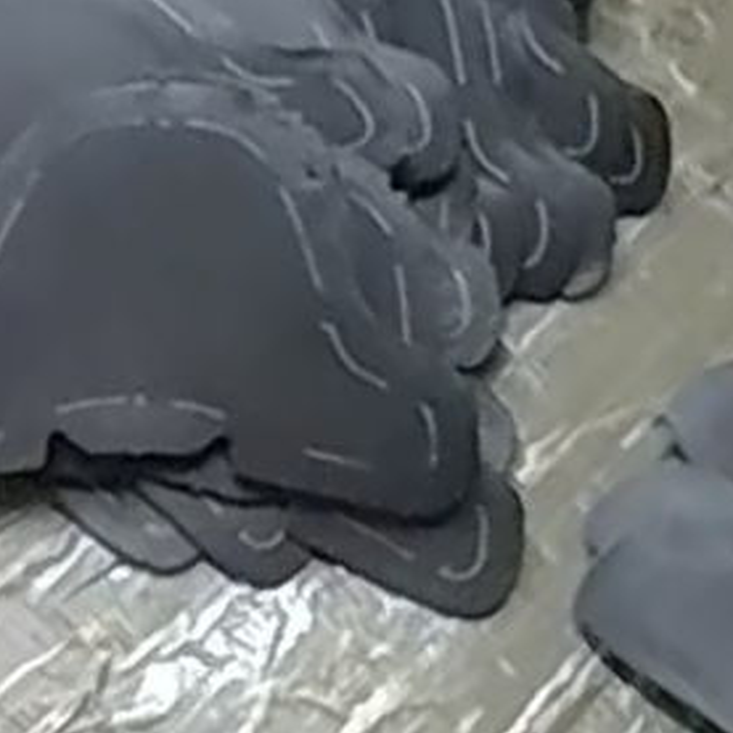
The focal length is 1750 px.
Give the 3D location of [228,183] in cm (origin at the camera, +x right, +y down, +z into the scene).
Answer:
(-2.9, -3.9, 37.6)

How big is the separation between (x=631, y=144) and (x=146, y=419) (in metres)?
0.134

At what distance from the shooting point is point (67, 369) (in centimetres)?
37.3

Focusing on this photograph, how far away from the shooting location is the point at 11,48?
1.287 ft

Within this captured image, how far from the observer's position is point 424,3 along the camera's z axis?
416 millimetres

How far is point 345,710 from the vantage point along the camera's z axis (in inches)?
14.22

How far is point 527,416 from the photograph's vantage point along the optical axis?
394 millimetres

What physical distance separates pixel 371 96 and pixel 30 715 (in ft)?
0.497

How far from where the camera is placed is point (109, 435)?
372mm

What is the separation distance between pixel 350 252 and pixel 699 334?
8.7 cm

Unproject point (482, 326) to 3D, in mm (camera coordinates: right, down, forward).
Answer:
(27, -9, 397)

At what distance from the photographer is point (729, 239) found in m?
0.416

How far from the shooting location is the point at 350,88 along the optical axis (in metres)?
0.391

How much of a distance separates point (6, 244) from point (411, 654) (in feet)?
0.401

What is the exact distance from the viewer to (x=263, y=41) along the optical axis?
1.304 feet

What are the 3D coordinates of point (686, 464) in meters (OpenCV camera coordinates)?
(0.070, 0.021, 0.380)

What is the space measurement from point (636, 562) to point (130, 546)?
10.7 centimetres
